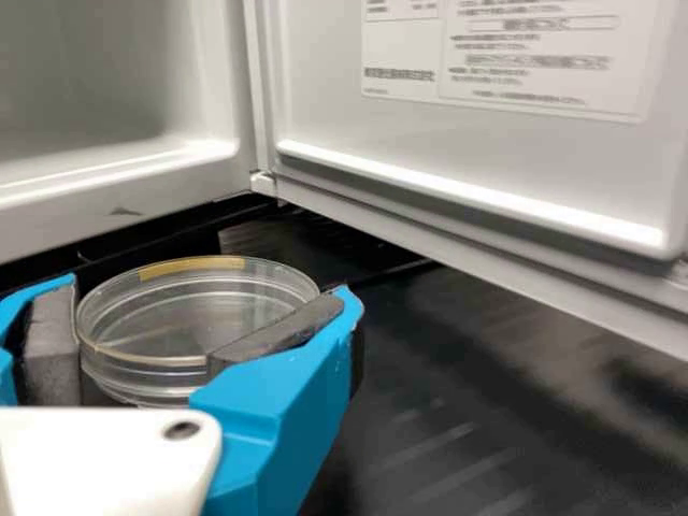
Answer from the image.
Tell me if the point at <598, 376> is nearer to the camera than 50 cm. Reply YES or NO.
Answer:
YES
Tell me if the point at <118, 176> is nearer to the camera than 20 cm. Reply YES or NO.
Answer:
NO
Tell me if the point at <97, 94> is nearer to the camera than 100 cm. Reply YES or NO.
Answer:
YES
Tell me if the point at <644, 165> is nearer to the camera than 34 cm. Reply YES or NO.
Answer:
YES
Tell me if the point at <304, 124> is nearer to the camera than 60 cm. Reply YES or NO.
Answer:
YES
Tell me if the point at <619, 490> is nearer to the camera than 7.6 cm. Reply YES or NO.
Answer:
NO
